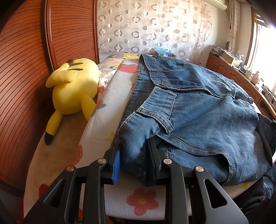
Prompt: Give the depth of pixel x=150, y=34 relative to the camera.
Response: 150.7 cm.

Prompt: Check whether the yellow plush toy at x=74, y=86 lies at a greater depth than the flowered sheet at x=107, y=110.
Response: Yes.

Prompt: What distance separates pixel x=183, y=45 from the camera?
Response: 157.6 cm.

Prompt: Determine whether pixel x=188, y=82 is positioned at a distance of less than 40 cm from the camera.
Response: Yes.

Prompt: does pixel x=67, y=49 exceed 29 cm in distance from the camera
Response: Yes.

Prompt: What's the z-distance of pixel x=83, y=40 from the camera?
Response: 66.7 cm.

